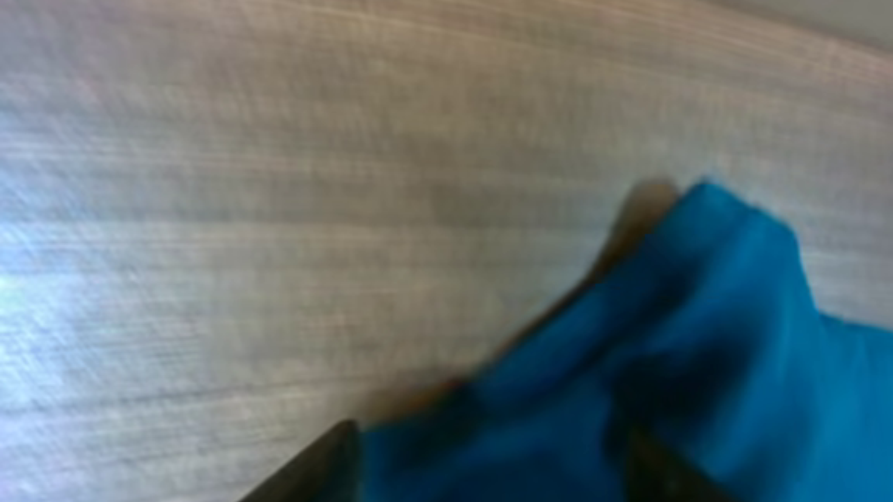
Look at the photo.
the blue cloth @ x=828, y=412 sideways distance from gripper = 14 cm to the right
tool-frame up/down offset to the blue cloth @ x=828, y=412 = 8 cm down
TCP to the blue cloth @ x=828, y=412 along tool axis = 9 cm
